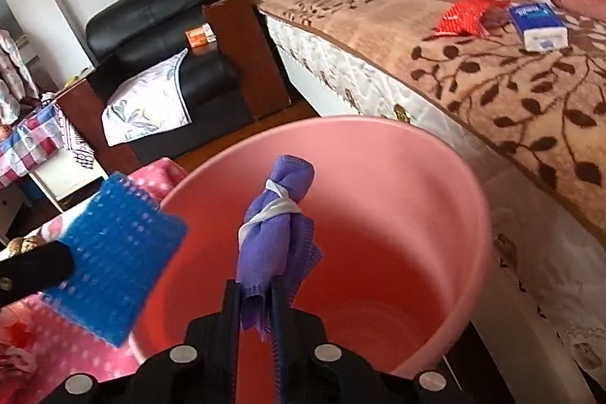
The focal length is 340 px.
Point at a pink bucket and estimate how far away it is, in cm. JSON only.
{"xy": [446, 189], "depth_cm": 19.0}
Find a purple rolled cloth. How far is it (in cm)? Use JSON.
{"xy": [280, 222], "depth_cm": 14.4}
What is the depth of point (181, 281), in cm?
25.0
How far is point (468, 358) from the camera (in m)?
0.42
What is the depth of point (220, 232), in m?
0.28
